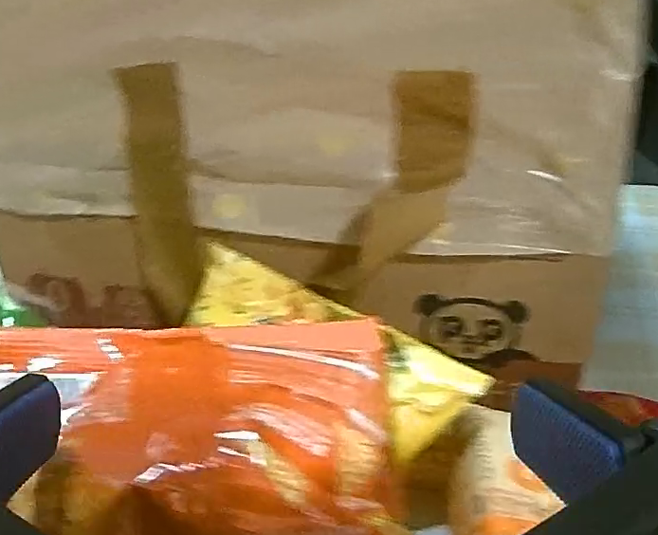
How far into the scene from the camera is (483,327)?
0.971 ft

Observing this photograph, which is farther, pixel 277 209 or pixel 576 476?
pixel 277 209

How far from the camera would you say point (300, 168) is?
0.899 feet

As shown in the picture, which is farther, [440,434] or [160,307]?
[160,307]

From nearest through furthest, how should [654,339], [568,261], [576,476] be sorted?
[576,476] → [568,261] → [654,339]

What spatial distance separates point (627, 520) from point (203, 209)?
24.4 centimetres

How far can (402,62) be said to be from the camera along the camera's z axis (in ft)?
0.80

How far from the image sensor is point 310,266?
11.58 inches

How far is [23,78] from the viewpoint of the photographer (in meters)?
0.28

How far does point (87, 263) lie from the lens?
32.8 cm

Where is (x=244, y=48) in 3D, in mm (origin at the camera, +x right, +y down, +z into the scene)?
(-31, -81, 253)

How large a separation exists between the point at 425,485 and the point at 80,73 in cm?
21.4

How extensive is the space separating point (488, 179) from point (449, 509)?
122 millimetres

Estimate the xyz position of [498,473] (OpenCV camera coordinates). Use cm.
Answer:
(5.7, 7.0, 22.8)

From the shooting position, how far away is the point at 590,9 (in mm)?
218

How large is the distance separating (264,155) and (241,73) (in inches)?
1.33

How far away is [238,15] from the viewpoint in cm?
24.6
